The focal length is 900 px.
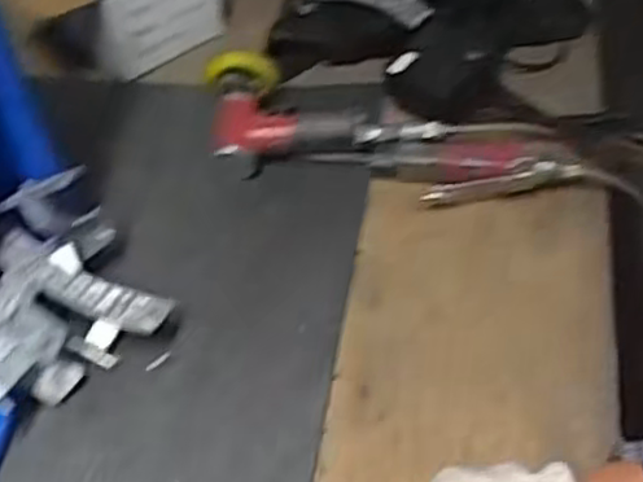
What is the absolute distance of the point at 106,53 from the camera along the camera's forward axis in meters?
0.936

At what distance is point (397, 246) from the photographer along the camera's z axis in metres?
0.725

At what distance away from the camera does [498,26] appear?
2.825 feet

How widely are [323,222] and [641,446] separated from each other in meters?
0.333

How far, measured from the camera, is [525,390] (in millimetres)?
627

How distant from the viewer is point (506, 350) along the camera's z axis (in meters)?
0.655

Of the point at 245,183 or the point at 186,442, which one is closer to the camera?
the point at 186,442

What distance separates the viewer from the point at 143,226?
768 mm

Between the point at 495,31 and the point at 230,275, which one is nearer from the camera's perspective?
the point at 230,275

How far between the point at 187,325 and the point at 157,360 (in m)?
0.038

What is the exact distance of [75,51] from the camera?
923 mm

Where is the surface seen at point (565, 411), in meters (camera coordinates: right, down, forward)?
(0.163, 0.114, 0.603)

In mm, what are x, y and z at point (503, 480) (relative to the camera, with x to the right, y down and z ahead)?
(98, 129, 487)

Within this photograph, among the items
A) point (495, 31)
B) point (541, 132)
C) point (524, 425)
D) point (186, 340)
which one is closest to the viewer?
point (524, 425)

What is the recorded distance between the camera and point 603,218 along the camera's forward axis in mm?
721

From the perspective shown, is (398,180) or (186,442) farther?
(398,180)

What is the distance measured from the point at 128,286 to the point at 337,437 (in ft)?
0.644

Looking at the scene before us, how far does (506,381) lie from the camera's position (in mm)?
636

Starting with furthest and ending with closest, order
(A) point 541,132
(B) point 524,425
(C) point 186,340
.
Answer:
(A) point 541,132 > (C) point 186,340 > (B) point 524,425

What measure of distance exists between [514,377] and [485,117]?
25.3 centimetres

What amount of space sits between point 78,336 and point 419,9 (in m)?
0.431

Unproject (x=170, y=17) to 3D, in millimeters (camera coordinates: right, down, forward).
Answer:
(-154, -228, 913)

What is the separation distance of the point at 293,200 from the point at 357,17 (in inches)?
9.35
